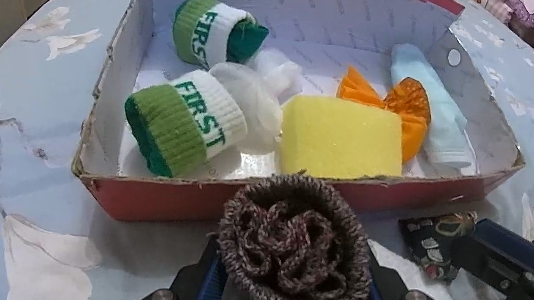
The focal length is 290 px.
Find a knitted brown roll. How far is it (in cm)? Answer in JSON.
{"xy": [294, 246], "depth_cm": 8.6}
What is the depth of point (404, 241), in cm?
16.0
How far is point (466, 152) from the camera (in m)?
0.18
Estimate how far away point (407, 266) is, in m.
0.15
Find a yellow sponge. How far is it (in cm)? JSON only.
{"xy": [330, 138], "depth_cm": 14.1}
